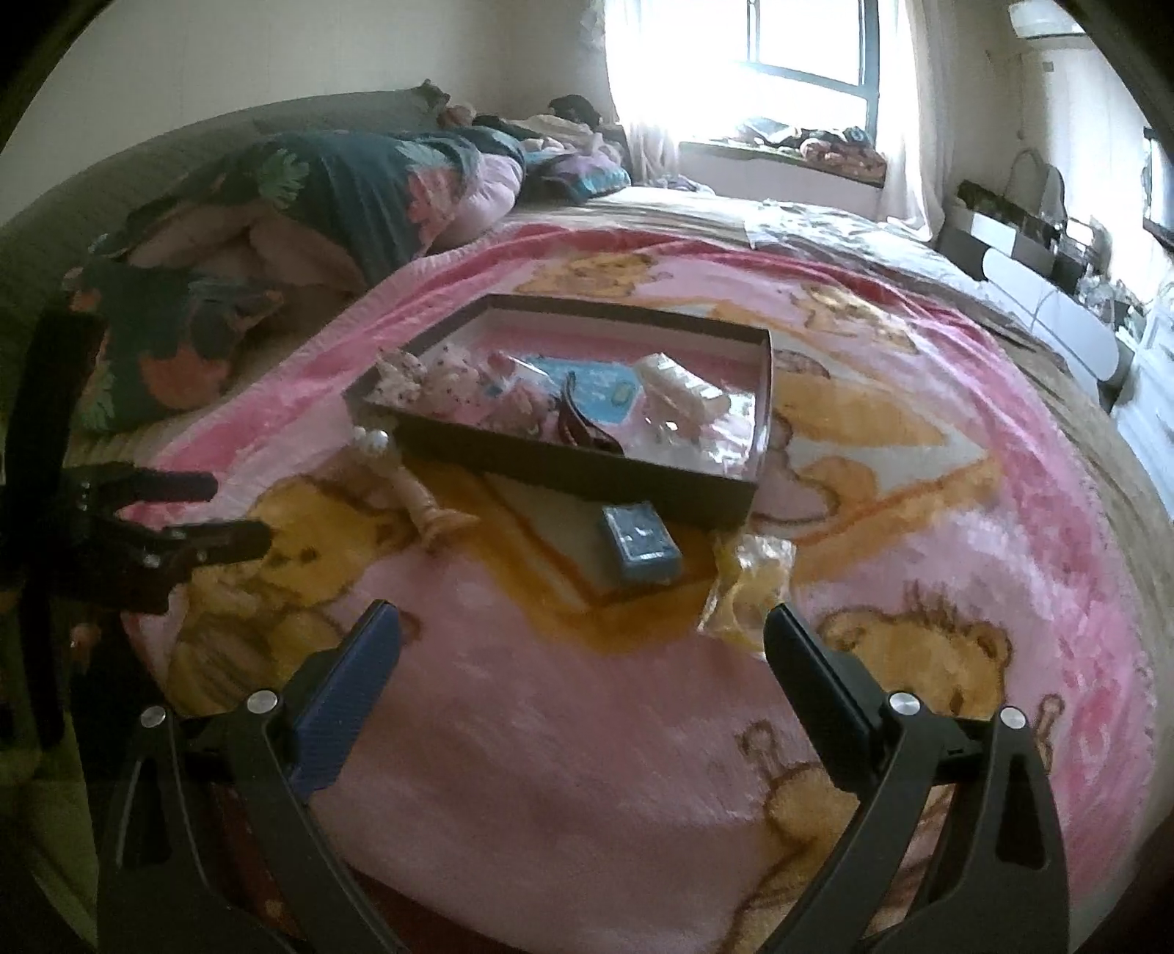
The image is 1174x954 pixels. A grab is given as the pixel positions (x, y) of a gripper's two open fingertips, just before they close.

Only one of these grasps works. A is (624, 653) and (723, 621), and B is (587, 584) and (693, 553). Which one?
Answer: B

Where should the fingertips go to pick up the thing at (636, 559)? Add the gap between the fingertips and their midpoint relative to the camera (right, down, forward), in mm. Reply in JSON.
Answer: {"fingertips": [[583, 561], [694, 556]], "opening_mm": 58, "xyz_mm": [30, 40, 231]}

